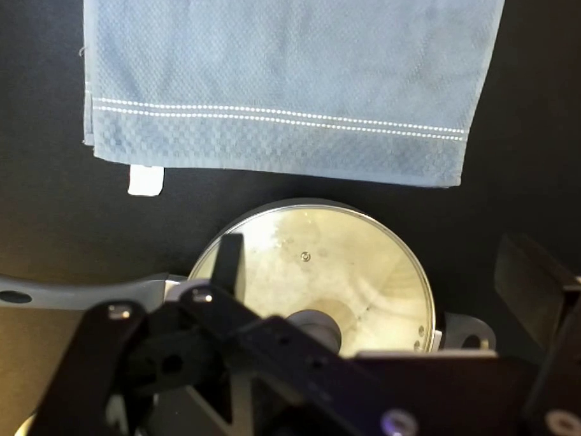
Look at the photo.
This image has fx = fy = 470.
1. Suppose the white tag near (x=145, y=180) stays put and the lid gets nudged away from it. Seen from the camera, does the lid slide left or right?
right
2. Would pushing the white tag near (x=145, y=180) to the left, as seen from the camera, move it toward the lid?
no
3. If this image loads line by line from the top down, which of the lid or the white tag near (x=145, y=180) appears on screen first?
the white tag
